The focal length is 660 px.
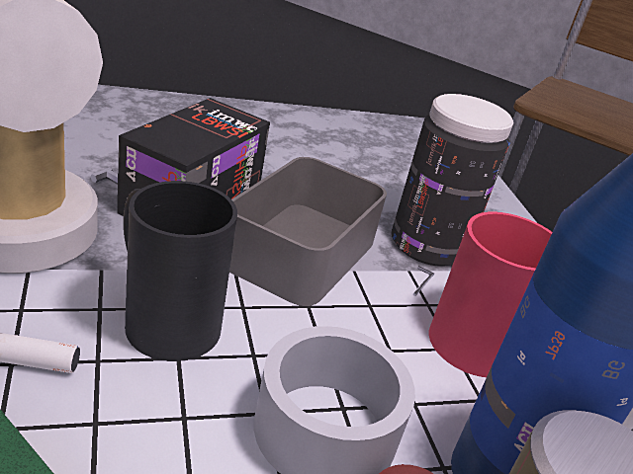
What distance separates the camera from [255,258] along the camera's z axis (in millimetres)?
537

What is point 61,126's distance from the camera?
504mm

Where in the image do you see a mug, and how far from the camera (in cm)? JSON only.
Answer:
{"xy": [177, 268], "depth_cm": 41.8}

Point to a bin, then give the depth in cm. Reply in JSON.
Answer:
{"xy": [310, 219], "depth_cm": 64.6}

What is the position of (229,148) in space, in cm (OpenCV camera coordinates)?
(-7.6, -7.8, 58.7)

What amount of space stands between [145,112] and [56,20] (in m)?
0.360

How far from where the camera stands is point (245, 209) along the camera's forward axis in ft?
1.882

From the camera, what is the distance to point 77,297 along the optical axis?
1.634ft

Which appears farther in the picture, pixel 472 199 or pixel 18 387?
pixel 472 199

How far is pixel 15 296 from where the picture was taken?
1.597 ft

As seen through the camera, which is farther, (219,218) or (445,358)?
(445,358)

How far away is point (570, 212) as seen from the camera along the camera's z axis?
33.1 cm

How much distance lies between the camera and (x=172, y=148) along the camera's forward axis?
1.817 ft

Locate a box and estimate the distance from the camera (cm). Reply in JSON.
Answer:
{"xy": [194, 150], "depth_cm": 55.8}

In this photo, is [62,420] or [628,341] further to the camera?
[62,420]

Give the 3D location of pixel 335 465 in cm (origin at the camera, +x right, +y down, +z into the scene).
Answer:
(1.1, 13.2, 38.3)

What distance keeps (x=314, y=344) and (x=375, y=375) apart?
0.046 meters

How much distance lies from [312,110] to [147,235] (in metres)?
0.514

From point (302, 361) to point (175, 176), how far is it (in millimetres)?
198

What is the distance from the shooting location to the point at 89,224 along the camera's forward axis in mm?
534
